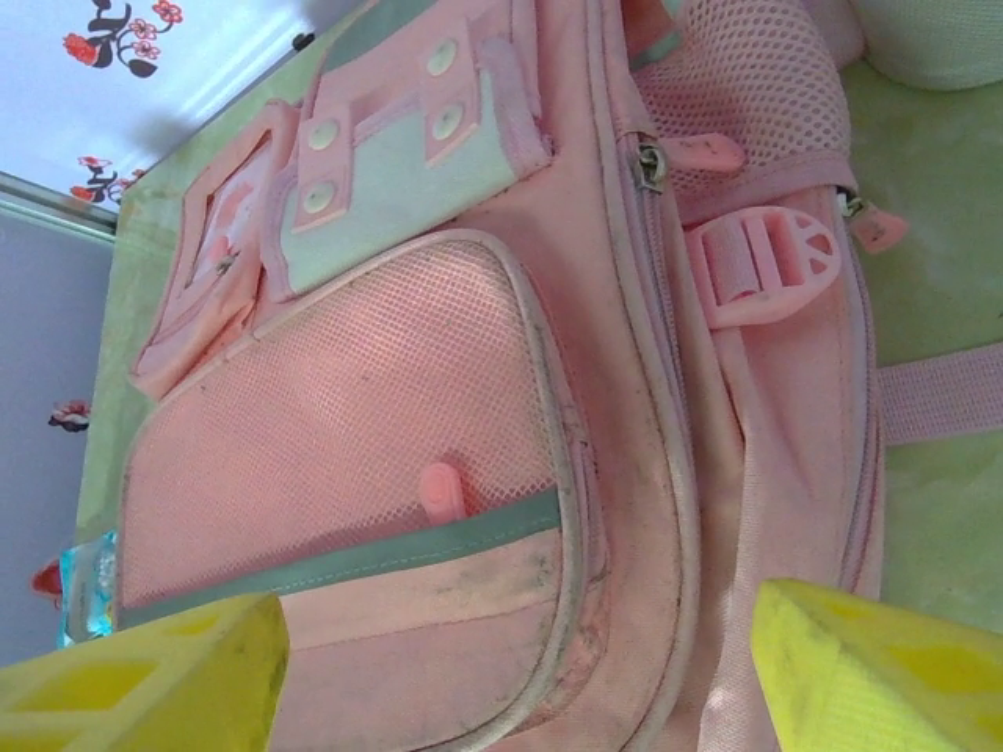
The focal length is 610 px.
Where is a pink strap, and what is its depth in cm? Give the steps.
Location: (948, 395)
Opposite edges: (938, 358), (951, 436)
Size in pixels = √((951 − 938)² + (436 − 358)²) = 79 px
Physical size ≈ 2.5 cm
Distance = focal length × physical size ÷ size in pixels = 610 × 2.5 ÷ 79 = 19.3 cm
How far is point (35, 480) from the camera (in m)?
0.641
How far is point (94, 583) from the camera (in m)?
0.500
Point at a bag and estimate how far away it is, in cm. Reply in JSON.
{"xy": [538, 390], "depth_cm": 15.9}
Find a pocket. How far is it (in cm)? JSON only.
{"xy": [419, 129], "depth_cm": 21.2}
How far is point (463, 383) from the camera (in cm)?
17.4
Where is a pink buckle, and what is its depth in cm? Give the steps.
Location: (764, 262)
Opposite edges: (696, 280), (838, 246)
Size in pixels = √((838 − 696)² + (280 − 246)²) = 146 px
Physical size ≈ 3.8 cm
Distance = focal length × physical size ÷ size in pixels = 610 × 3.8 ÷ 146 = 15.9 cm
